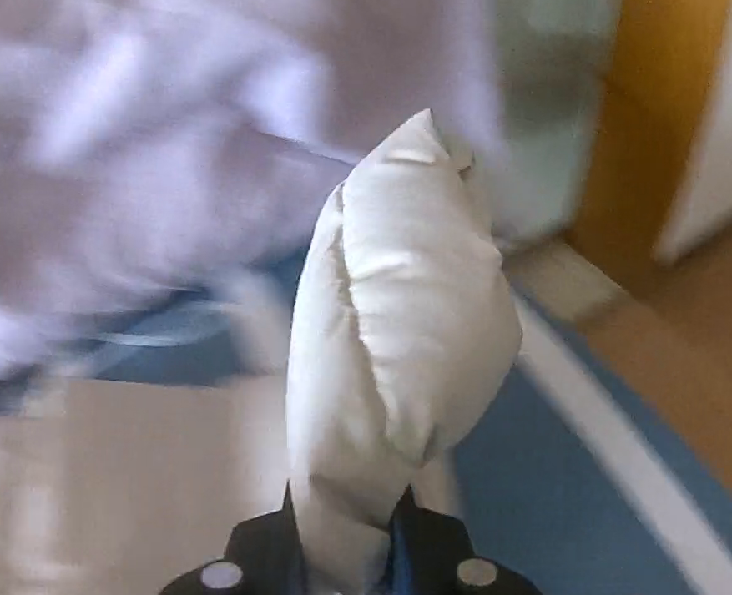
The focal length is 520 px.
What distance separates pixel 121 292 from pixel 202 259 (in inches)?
2.19

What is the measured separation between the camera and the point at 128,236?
281 millimetres

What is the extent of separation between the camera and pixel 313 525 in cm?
9.7

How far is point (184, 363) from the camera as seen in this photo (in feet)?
0.90

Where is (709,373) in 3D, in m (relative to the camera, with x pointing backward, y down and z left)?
(-1.212, 0.186, -0.977)

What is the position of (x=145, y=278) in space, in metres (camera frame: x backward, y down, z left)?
(-0.296, -0.014, 0.134)

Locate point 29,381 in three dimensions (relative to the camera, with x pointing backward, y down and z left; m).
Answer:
(-0.287, 0.051, 0.224)

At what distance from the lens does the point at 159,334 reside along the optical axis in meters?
0.29

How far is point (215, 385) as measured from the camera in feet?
0.84

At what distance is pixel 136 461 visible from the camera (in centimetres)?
20.7

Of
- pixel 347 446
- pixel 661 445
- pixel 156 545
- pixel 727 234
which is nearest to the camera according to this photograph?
pixel 347 446

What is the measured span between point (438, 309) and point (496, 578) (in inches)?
2.16

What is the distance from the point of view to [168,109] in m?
0.27

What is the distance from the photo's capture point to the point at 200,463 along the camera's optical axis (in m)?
0.21

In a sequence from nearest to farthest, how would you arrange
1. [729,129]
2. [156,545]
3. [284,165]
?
1. [156,545]
2. [284,165]
3. [729,129]

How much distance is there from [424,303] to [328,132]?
239 millimetres

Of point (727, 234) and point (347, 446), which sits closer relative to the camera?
point (347, 446)

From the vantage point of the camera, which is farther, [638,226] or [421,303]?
[638,226]

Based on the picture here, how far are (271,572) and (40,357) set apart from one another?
0.29 m

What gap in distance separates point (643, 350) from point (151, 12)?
1.41 metres

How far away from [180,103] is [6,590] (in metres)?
0.27

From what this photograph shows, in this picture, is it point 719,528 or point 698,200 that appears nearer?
point 719,528

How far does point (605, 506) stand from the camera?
206 mm
